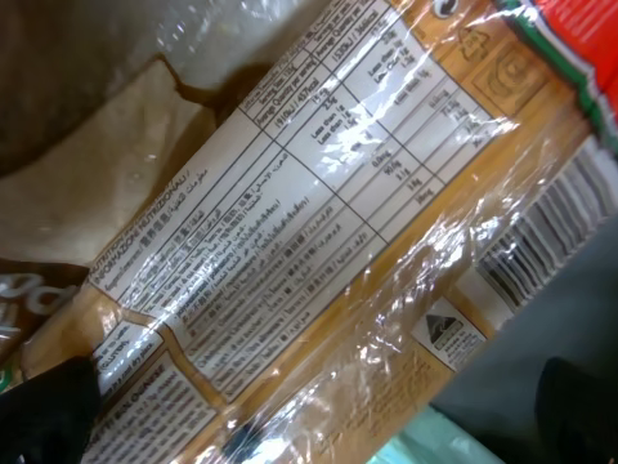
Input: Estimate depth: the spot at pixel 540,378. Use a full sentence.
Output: The distance from the camera to the spot at pixel 540,378 is 0.082 metres.
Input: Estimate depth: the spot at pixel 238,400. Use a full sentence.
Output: The distance from the camera to the spot at pixel 238,400 is 0.091 metres.
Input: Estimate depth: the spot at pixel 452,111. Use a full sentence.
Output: The distance from the camera to the spot at pixel 452,111 is 0.080 metres.
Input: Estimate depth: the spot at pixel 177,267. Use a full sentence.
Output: The distance from the camera to the spot at pixel 177,267 is 0.086 metres.
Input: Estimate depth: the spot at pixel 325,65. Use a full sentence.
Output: The distance from the camera to the spot at pixel 325,65 is 0.080 metres.
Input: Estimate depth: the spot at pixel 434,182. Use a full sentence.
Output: The distance from the camera to the spot at pixel 434,182 is 0.082 metres.
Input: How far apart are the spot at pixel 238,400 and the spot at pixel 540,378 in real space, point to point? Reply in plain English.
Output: Straight-line distance, the spot at pixel 238,400 to the spot at pixel 540,378: 0.063 metres.
